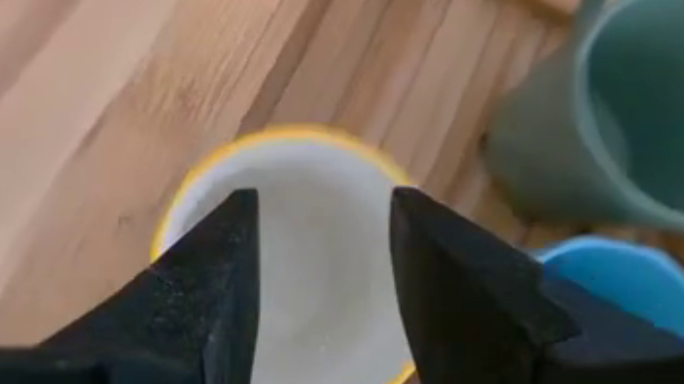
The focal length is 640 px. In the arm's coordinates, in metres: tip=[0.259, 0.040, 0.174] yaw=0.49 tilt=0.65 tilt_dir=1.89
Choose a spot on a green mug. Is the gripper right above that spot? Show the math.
Green mug: pixel (671, 128)
Going straight down, the gripper lands at: (240, 259)
Error right in the picture ≈ 0.189 m
Error up in the picture ≈ 0.057 m
Picture right, in the arm's axes = (cos(yaw), sin(yaw)) = (cos(0.49), sin(0.49)) = (0.882, 0.471)
Picture up, in the arm's axes = (-sin(yaw), cos(yaw)) = (-0.471, 0.882)
Move = error right * picture right + error up * picture up = 0.189 * (0.882, 0.471) + 0.057 * (-0.471, 0.882) = (0.140, 0.139) m
Goal = tip + move = (0.259, 0.040) + (0.140, 0.139) = (0.399, 0.179) m
Distance to move = sqrt(0.140^2 + 0.139^2) = 0.197 m
Lined up (within 0.02 m)? 0.197 >= 0.02, so no
